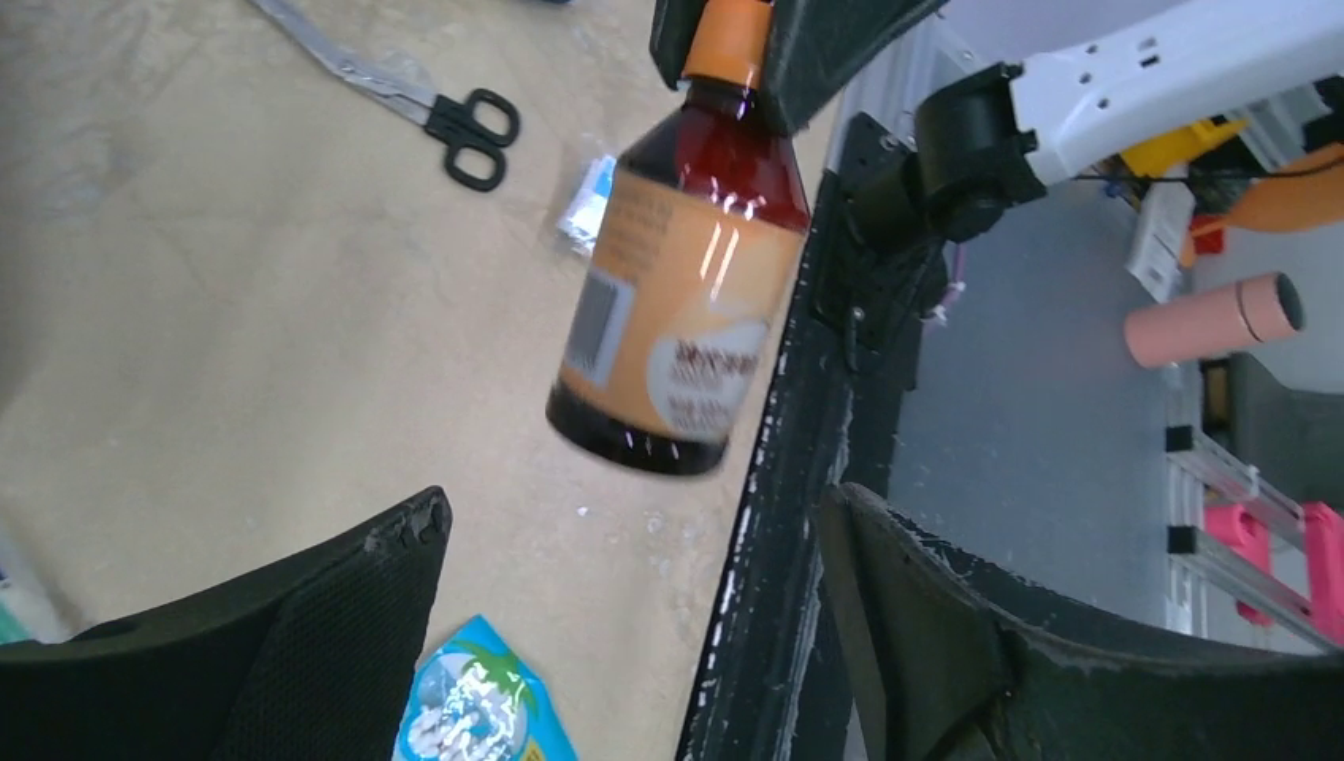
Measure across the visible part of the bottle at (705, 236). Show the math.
Physical size ≈ 4.1 cm
Opposite edges: (607, 208), (794, 263)
Size in the image = √((794 - 607)² + (263 - 208)²) = 195 px
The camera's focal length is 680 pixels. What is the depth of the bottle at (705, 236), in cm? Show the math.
Distance from the camera = focal length · physical size / size in the image = 680 · 4.1 / 195 = 14.3 cm
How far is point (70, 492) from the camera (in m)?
0.257
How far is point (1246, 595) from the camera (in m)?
0.728
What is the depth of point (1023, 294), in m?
0.643
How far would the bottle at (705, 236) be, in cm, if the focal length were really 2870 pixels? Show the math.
Distance from the camera = focal length · physical size / size in the image = 2870 · 4.1 / 195 = 60.3 cm
